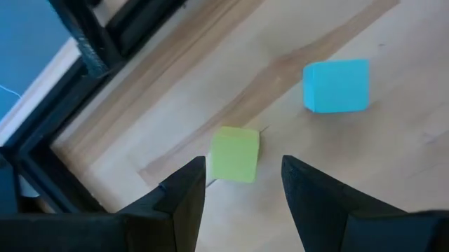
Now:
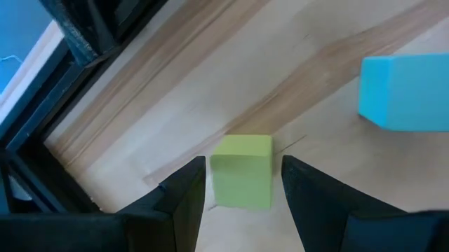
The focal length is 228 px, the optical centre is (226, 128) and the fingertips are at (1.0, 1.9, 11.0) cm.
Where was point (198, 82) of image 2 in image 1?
[186, 87]
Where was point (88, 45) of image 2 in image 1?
[100, 60]
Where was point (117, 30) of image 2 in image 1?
[122, 49]
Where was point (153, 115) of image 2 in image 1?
[149, 116]
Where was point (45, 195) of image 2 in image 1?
[53, 192]
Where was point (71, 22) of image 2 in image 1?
[88, 43]
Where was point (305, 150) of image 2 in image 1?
[270, 137]
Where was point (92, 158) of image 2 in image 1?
[94, 157]
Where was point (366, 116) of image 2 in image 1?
[310, 108]
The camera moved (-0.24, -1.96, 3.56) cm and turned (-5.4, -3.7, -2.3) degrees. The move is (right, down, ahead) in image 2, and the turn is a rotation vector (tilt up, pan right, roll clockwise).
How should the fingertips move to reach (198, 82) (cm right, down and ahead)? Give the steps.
Match in image 1: (186, 87)
Lens distortion: small
With the camera's turn undone = (186, 87) rotated by (5.4, 3.7, 2.3) degrees = (202, 64)
Shift in y = 64 - 82 = -18 px
Pixels from centre = 64 - 128 = -64 px
Depth = (focal length * move down - pixels from centre * move ahead) / shift = (228 * (-1.96) - (-64) * 3.56) / (-18) = (-446.88 - (-227.84)) / (-18) = -219.04 / (-18) = 12.2 cm
Right of the camera = (x - centre x) * depth / focal length = (198 - 226) * 12.2 / 228 = -1.5 cm
Down from the camera = (y - centre y) * depth / focal length = (82 - 128) * 12.2 / 228 = -2.5 cm
Offset = (right, down, depth) - fingertips = (-1.5, -2.5, 12.2) - (1.0, 1.9, 11.0) = (-2.5, -4.4, 1.2) cm
Between the fingers? no
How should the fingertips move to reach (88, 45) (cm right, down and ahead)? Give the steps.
Match in image 1: (100, 60)
Lens distortion: small
With the camera's turn undone = (100, 60) rotated by (5.4, 3.7, 2.3) degrees = (118, 34)
Shift in x = 118 - 88 = 30 px
Pixels from centre = 118 - 226 = -108 px
Depth = (focal length * move right - pixels from centre * move ahead) / shift = (228 * (-0.24) - (-108) * 3.56) / 30 = (-54.72 - (-384.48)) / 30 = 329.76 / 30 = 11.0 cm
Right of the camera = (x - centre x) * depth / focal length = (88 - 226) * 11.0 / 228 = -6.7 cm
Down from the camera = (y - centre y) * depth / focal length = (45 - 128) * 11.0 / 228 = -4.0 cm
Offset = (right, down, depth) - fingertips = (-6.7, -4.0, 11.0) - (1.0, 1.9, 11.0) = (-7.7, -5.9, 0.0) cm
Between the fingers? no
